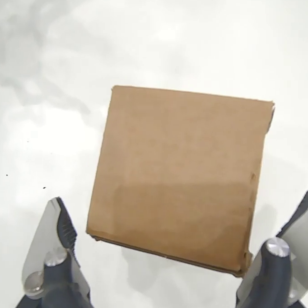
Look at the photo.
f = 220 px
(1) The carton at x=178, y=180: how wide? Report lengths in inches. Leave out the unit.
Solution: 3.0
